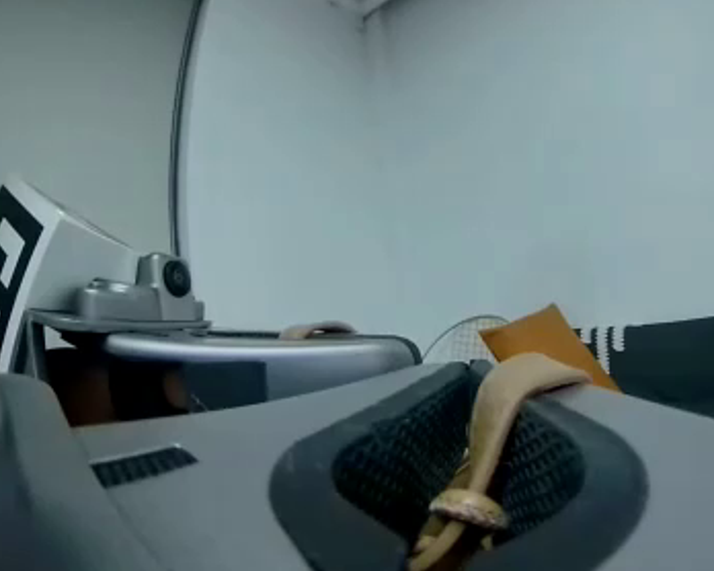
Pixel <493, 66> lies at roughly 125.9 cm from the camera.
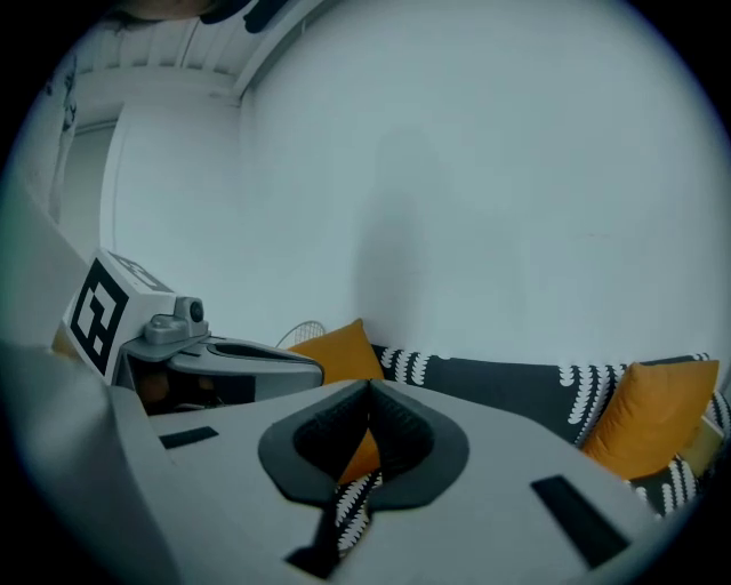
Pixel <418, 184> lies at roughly 53.0 cm from the camera.
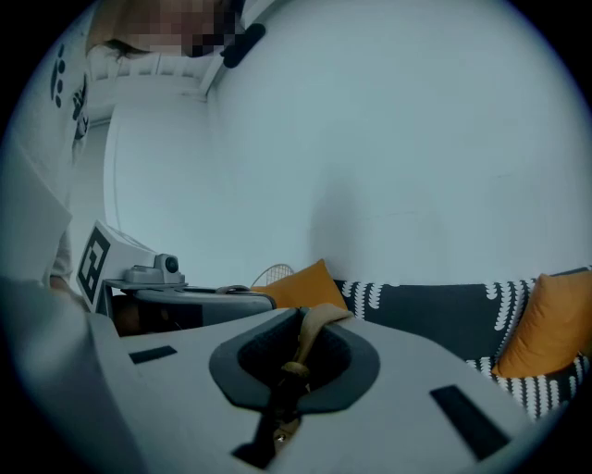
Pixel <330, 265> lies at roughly 75.5 cm from the camera.
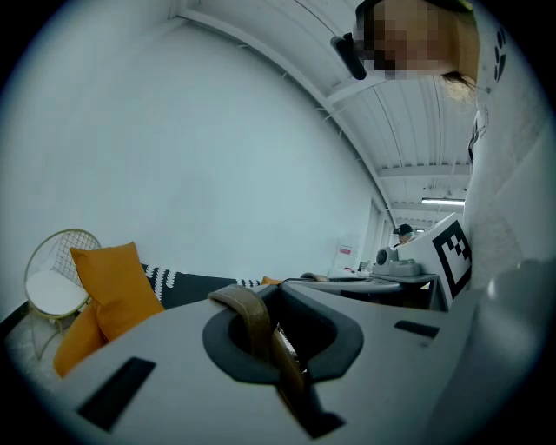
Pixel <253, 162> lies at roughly 108.2 cm from the camera.
